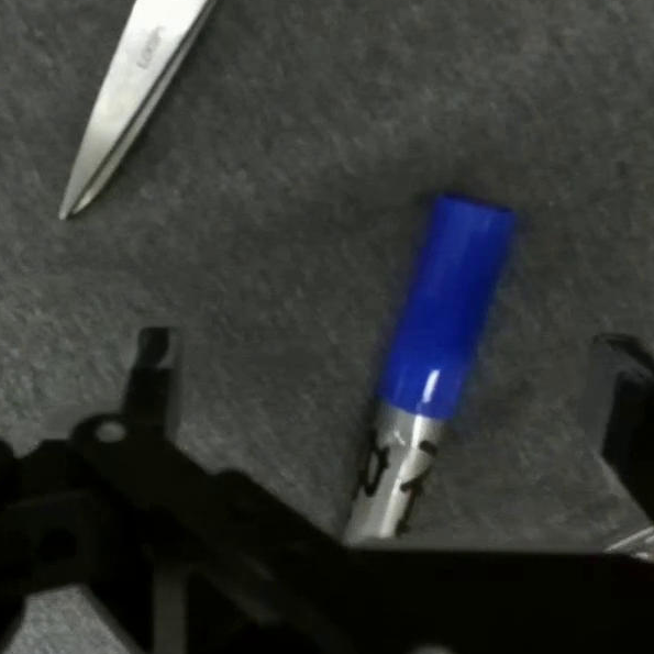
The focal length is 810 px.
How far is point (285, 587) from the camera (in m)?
0.08
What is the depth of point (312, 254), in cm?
17.6
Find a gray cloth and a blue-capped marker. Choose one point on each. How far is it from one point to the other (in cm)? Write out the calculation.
Gray cloth: at (606, 52), depth ~ 16.2 cm
Blue-capped marker: at (468, 225), depth ~ 16.2 cm
Offset in the image plane ~ 4.4 cm
Depth offset = 16.2 - 16.2 = 0.0 cm
Straight-line distance = sqrt(offset in the image plane**2 + depth offset**2) = sqrt(4.4**2 + 0.0**2) = 4.4 cm
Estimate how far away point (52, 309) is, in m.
0.18
